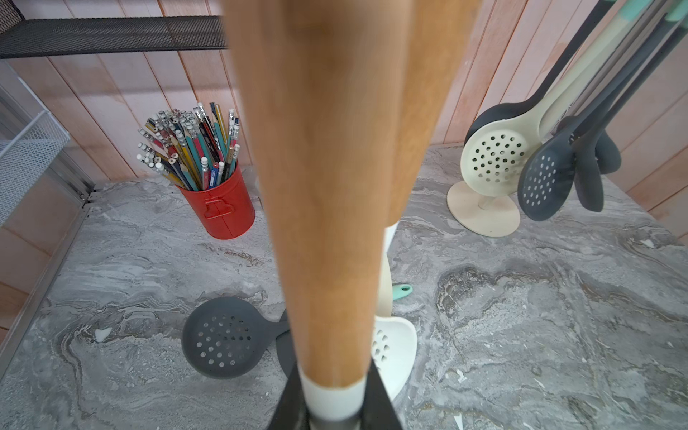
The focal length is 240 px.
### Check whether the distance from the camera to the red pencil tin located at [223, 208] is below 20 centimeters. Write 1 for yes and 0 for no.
0

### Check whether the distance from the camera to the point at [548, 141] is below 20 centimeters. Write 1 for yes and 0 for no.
0

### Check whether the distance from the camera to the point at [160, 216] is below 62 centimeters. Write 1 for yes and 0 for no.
1

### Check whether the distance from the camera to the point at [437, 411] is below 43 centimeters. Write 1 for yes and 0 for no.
1

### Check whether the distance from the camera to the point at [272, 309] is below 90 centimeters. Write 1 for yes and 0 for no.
1

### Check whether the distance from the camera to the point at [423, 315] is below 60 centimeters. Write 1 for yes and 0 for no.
1

